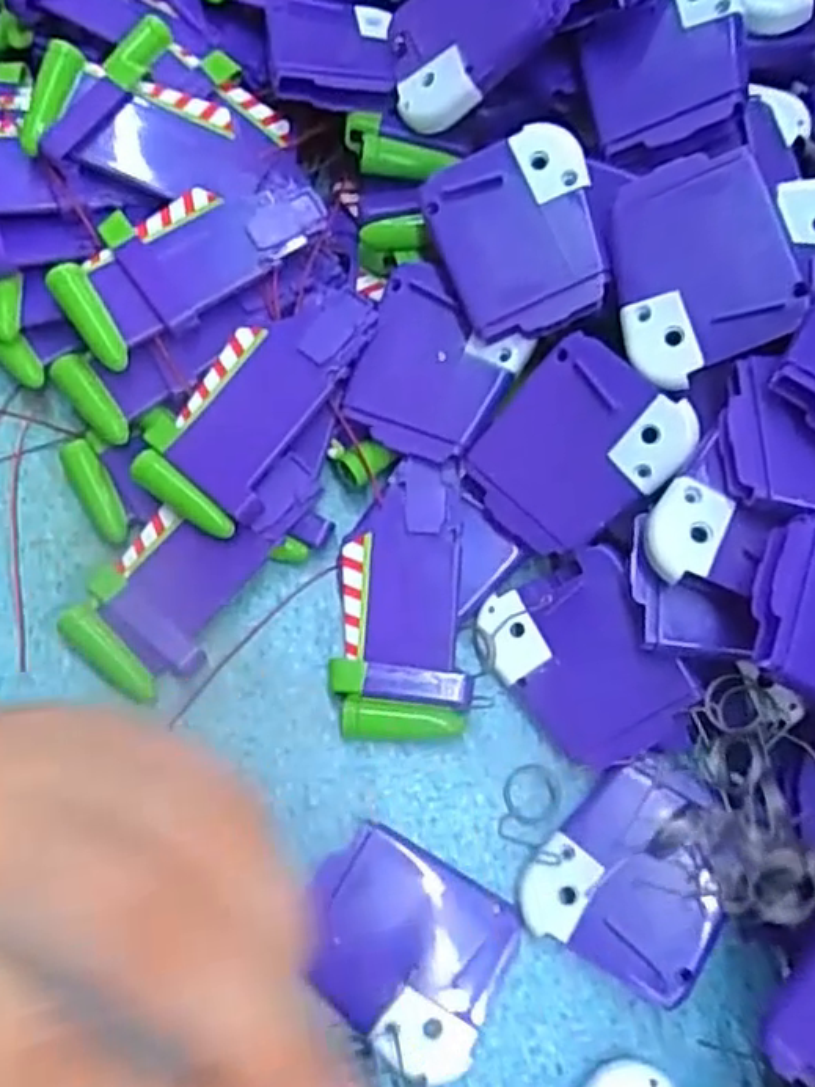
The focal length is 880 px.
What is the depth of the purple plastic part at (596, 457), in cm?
27.2
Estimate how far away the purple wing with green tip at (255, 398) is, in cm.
28.5
